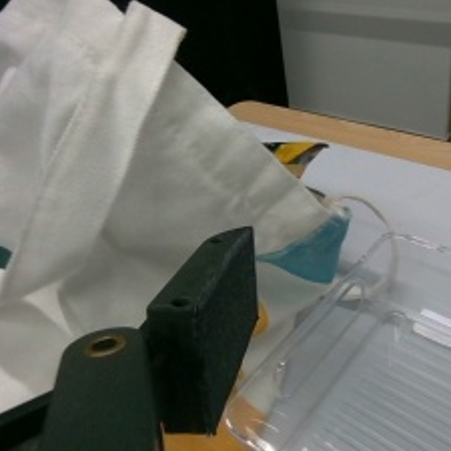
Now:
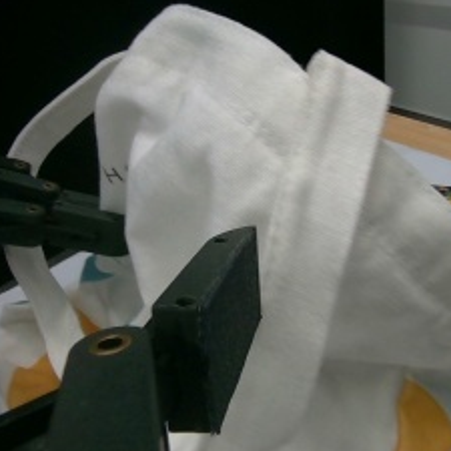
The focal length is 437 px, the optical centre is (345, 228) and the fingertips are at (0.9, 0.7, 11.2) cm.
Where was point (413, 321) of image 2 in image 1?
[206, 201]
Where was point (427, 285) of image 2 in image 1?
[215, 173]
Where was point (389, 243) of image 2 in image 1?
[185, 138]
